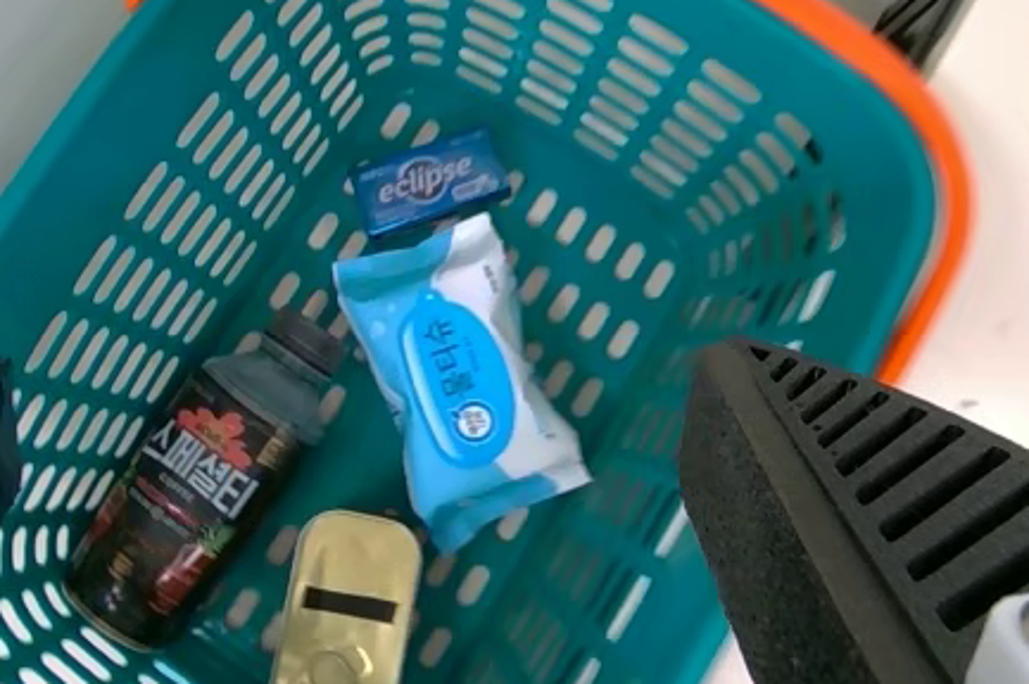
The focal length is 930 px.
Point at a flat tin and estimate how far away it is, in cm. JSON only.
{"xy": [345, 625], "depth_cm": 41.5}
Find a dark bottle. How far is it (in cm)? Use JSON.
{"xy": [198, 478], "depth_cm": 40.6}
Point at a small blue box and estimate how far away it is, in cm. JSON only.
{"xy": [431, 179], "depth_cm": 47.0}
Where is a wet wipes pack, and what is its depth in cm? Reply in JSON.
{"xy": [466, 371], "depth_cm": 42.0}
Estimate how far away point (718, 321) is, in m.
0.411
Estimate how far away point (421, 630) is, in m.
0.460
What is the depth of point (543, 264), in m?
0.487
